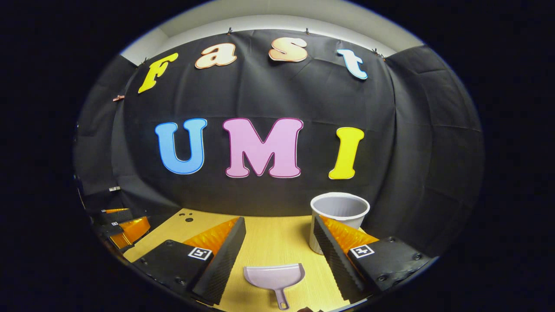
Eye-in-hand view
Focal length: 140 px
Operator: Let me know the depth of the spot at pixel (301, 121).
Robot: Approximately 0.585 meters.
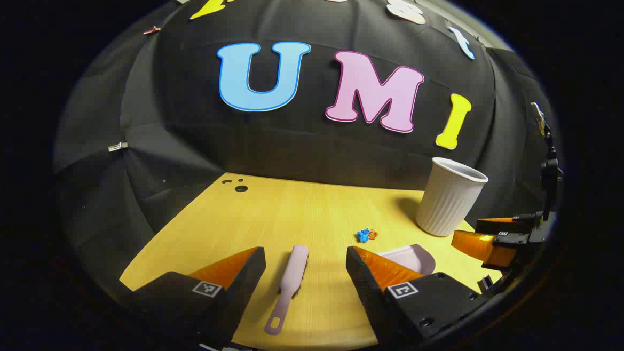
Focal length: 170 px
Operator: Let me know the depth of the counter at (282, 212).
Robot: Approximately 0.513 meters.
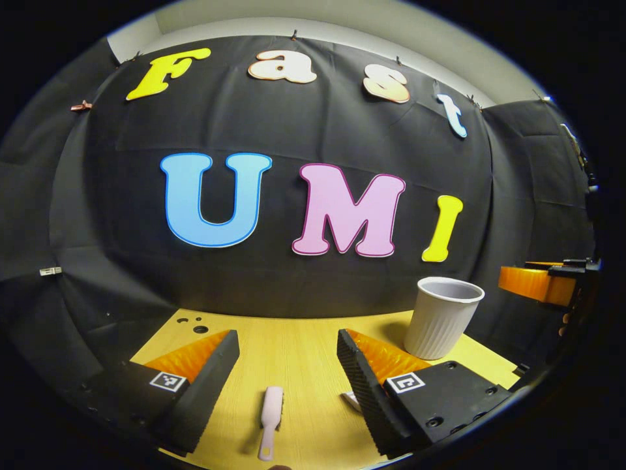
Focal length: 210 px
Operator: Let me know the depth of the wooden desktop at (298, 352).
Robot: Approximately 0.500 meters.
